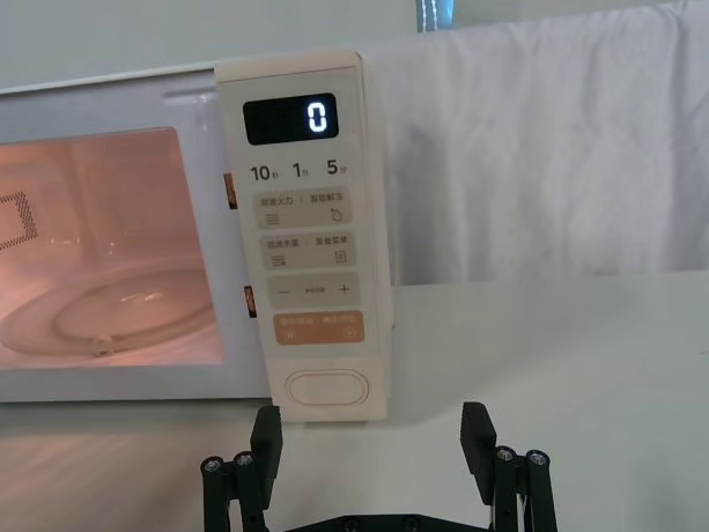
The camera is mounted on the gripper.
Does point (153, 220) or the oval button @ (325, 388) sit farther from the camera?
point (153, 220)

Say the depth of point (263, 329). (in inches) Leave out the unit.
12

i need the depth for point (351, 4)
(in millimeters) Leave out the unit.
777

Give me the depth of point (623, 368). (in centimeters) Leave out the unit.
37

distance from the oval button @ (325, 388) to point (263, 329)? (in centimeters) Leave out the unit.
6

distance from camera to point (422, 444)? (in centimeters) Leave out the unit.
31

